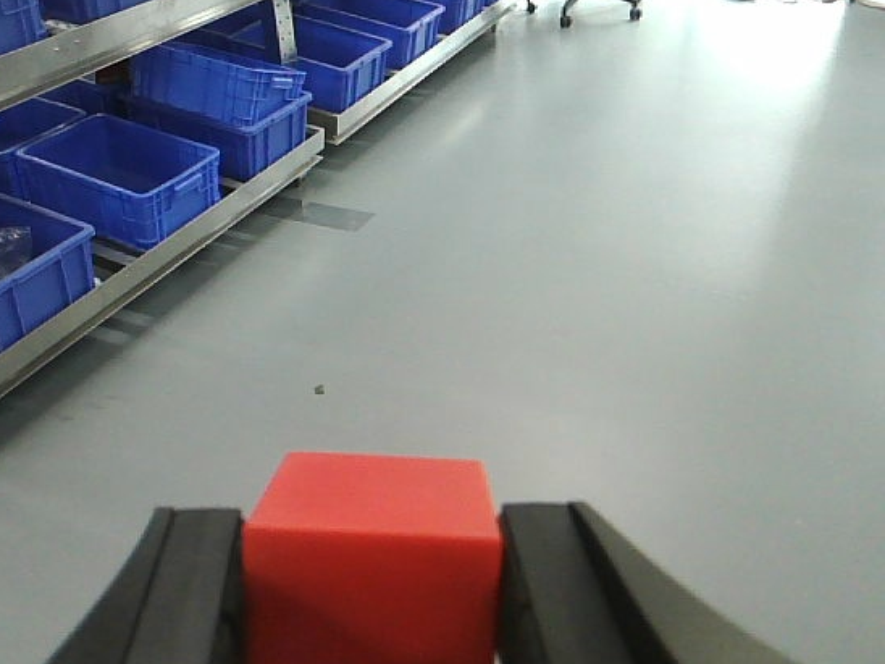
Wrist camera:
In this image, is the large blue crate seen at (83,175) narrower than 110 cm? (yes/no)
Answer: Yes.
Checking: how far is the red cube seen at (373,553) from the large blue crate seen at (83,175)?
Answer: It comes to 207.8 cm.
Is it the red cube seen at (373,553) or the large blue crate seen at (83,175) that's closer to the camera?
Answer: The red cube, it seems.
